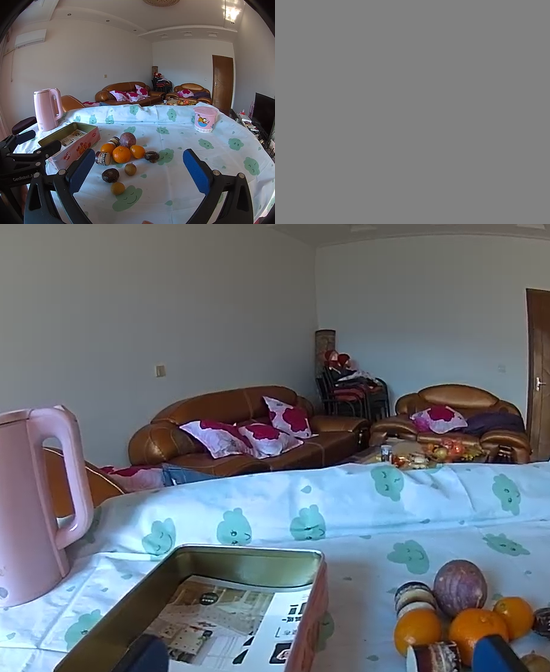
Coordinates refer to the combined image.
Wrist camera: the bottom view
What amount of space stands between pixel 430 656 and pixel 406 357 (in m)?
4.350

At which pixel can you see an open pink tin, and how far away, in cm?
(209, 657), 24.2 cm

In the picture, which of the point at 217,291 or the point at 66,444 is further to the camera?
the point at 217,291

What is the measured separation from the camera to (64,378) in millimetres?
2080

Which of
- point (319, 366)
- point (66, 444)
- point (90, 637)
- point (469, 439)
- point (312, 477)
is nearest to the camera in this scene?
point (90, 637)

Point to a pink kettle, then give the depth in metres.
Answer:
[11,506], 0.337 metres

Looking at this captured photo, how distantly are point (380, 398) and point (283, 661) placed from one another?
407.5 cm

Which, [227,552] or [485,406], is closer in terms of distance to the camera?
[227,552]

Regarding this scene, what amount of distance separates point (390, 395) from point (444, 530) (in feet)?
13.411

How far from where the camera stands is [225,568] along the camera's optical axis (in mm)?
340

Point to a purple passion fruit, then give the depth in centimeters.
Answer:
(460,587), 24.0 centimeters

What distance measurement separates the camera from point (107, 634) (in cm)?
22.9

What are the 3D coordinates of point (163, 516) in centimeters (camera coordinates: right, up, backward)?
(-14.6, -8.2, -45.3)

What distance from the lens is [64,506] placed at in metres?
0.962

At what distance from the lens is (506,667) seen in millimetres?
67

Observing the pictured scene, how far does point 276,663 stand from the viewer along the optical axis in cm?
22.9

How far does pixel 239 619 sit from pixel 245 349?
3442 mm

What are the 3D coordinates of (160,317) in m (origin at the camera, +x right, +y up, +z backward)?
(-0.911, 1.064, -2.703)

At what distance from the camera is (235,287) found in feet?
11.067

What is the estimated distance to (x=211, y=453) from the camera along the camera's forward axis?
2.279 meters
